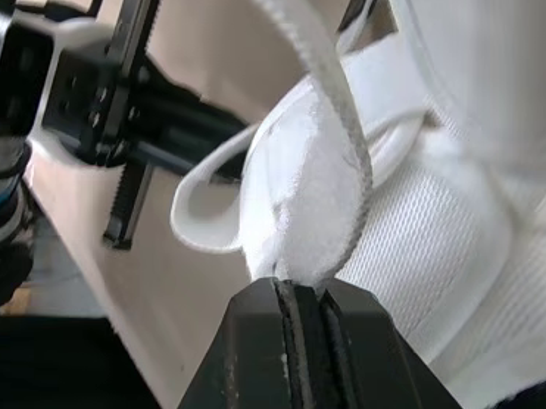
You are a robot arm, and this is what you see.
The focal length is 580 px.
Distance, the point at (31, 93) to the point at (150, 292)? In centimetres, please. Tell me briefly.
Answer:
roughly 16.3 centimetres
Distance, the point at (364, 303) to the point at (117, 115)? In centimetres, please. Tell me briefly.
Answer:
roughly 16.5 centimetres
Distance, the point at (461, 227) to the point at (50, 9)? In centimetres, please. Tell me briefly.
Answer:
roughly 21.0 centimetres
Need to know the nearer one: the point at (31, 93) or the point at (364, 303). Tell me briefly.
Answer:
The point at (364, 303), I think.
